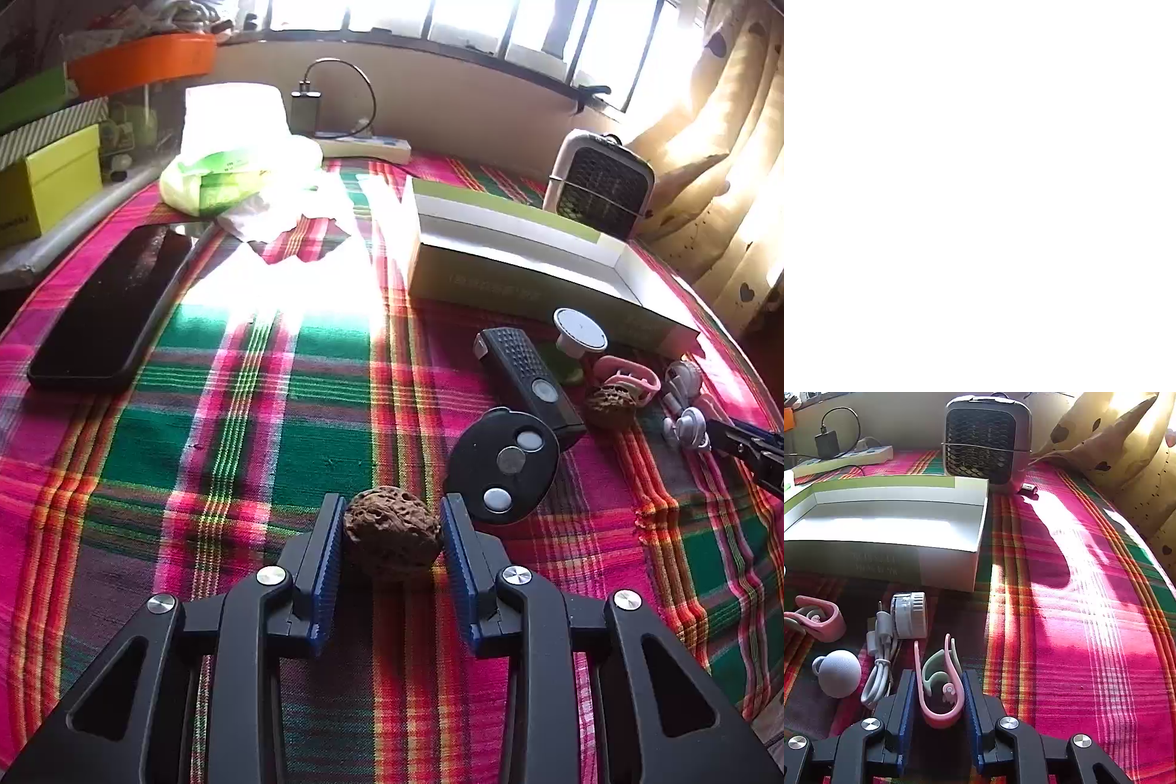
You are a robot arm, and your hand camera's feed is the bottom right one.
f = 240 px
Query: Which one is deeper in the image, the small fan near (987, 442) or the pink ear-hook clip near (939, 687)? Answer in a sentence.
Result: Between the pink ear-hook clip near (939, 687) and the small fan near (987, 442), the more distant from the lens is the small fan.
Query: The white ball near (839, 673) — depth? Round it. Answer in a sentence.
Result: The camera's distance to the white ball near (839, 673) comes out to 10 cm.
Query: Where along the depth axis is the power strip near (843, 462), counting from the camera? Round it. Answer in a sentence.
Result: The photo places the power strip near (843, 462) at a depth of 42 cm.
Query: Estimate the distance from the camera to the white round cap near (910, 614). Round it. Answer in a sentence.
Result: From where the picture was taken, the white round cap near (910, 614) is about 13 cm away.
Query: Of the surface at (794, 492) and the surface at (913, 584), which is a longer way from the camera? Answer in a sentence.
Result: Of the surface at (794, 492) and the surface at (913, 584), the camera is farther from the surface at (794, 492).
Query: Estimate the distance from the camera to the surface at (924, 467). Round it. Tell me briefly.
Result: The depth of the surface at (924, 467) is 40 cm.
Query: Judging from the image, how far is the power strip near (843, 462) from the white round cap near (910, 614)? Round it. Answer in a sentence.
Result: The direct distance between the power strip near (843, 462) and the white round cap near (910, 614) works out to 48 cm.
